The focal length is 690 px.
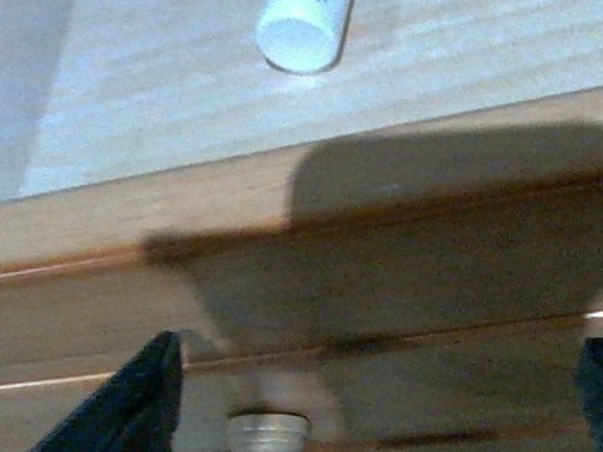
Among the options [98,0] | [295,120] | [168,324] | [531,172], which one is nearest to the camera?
[531,172]

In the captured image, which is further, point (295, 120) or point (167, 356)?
point (295, 120)

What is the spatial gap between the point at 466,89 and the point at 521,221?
14.5 cm

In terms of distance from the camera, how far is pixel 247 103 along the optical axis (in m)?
0.249

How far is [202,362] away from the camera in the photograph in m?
0.127

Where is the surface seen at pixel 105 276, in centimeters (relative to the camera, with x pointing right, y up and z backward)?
(-2.8, -0.7, -9.9)

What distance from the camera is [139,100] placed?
26.9 centimetres

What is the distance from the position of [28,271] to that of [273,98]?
159mm

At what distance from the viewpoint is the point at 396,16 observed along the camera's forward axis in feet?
0.816

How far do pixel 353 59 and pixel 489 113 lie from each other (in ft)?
0.544

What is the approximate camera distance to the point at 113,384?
86 millimetres

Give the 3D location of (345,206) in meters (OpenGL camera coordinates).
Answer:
(0.005, 0.002, -0.085)

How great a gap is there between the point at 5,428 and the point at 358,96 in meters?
0.147

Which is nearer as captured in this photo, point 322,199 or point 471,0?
point 322,199

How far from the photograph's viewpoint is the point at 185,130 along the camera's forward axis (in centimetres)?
25.2

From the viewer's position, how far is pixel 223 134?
0.245m

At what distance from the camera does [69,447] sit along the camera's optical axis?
0.076 metres
